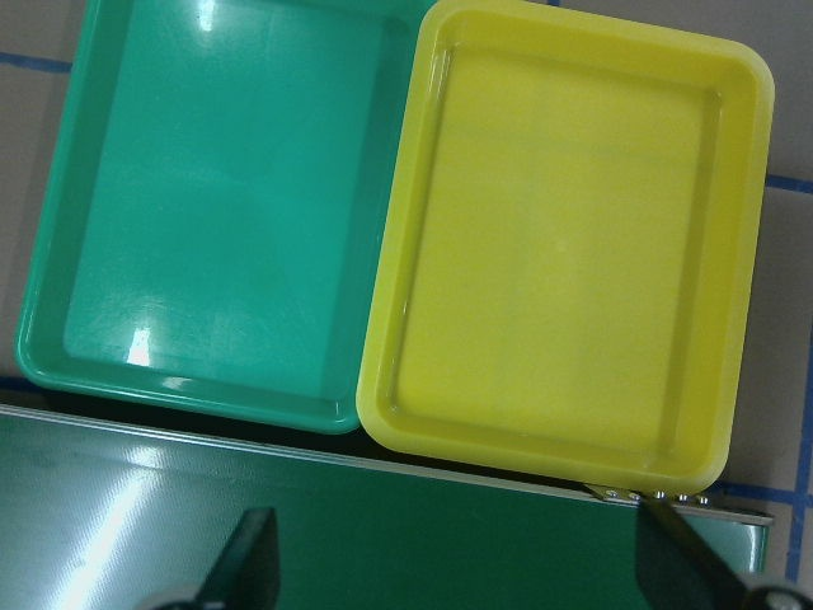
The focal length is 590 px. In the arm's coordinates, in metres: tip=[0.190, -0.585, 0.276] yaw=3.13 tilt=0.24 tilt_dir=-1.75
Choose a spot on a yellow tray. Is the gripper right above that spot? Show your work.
Yellow tray: at (571, 228)
Spot straight below the gripper: (414, 434)
Error right in the picture ≈ 0.121 m
Error up in the picture ≈ 0.147 m
Picture right, in the arm's axes = (cos(yaw), sin(yaw)) = (cos(3.13), sin(3.13)) = (-1.000, 0.012)
Picture up, in the arm's axes = (-sin(yaw), cos(yaw)) = (-0.012, -1.000)
Move = error right × picture right + error up × picture up = 0.121 × (-1.000, 0.012) + 0.147 × (-0.012, -1.000) = (-0.123, -0.146) m
Target = tip + move = (0.190, -0.585) + (-0.123, -0.146) = (0.067, -0.731) m
Distance to move = √((-0.123)² + (-0.146)²) = 0.191 m
Lined up (within 0.02 m)? 0.191 ≥ 0.02, so no
